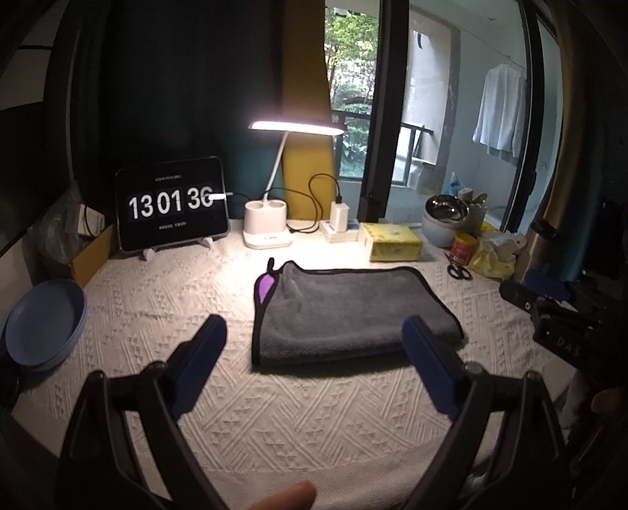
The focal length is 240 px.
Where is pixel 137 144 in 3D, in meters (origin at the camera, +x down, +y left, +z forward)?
(-0.248, 0.396, 0.398)

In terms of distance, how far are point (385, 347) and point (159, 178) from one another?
51.9 cm

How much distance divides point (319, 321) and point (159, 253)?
354 mm

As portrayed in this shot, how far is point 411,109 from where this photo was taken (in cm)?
221.5

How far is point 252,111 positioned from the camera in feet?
1.407

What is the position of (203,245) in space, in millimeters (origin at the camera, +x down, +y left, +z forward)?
(-18, 230, 476)

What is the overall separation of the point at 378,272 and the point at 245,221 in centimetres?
30.0

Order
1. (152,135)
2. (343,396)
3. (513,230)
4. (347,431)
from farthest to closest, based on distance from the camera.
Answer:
1. (513,230)
2. (152,135)
3. (343,396)
4. (347,431)

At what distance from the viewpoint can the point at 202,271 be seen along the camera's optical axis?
1.304 ft

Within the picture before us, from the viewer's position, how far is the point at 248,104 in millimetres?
418

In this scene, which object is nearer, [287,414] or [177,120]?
[287,414]

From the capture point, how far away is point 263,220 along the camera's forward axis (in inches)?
19.83

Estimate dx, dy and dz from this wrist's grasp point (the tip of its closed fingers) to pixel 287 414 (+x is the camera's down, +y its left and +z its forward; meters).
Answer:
(0.130, 0.025, 0.077)

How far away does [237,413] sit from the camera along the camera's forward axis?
0.199 meters

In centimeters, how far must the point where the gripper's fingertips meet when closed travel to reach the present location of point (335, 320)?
20.2

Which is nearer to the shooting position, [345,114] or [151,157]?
[151,157]

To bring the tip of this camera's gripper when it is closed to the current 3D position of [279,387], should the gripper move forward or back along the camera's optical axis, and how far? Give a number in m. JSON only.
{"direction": "forward", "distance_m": 0.104}

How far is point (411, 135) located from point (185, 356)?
2545 mm

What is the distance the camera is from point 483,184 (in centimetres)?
205.6

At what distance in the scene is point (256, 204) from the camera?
518 millimetres

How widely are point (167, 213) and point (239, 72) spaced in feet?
1.079

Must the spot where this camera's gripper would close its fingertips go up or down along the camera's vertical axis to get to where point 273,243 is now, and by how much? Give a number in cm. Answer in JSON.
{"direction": "up", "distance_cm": 5.8}

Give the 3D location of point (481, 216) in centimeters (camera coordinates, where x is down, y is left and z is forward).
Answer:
(-10.8, -48.5, 55.8)

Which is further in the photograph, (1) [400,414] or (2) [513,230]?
(2) [513,230]

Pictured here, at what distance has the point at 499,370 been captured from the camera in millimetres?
241

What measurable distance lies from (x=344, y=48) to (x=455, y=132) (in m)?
1.355

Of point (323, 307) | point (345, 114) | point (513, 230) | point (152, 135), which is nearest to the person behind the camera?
point (323, 307)
